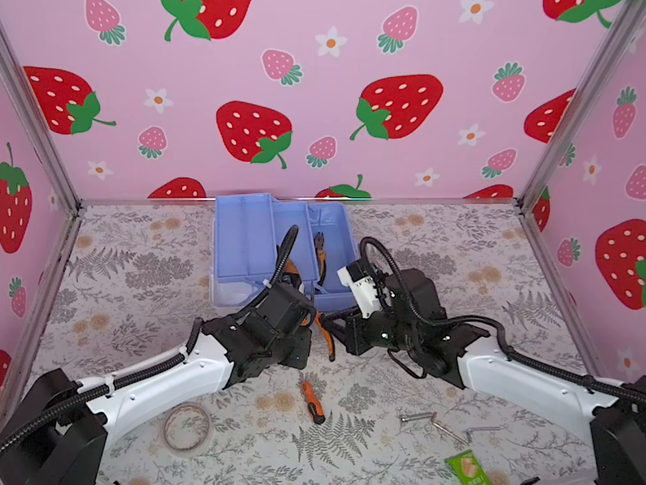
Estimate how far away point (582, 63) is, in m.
0.99
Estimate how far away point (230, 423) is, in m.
0.88
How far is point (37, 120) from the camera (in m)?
1.05
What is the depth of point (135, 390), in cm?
48.9
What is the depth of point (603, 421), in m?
0.45
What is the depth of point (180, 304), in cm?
104.8
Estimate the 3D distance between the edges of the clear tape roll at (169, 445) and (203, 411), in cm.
8.2
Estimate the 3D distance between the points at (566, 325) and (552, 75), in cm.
53.3
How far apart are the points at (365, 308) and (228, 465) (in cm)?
36.7
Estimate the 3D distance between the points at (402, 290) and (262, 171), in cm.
63.7
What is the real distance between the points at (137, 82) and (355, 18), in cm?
47.3
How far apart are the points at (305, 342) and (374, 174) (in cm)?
60.1
